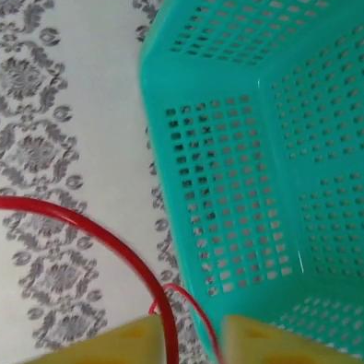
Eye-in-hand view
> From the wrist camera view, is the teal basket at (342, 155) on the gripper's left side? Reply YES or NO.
NO
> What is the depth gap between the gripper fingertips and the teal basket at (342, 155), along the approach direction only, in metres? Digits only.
0.174
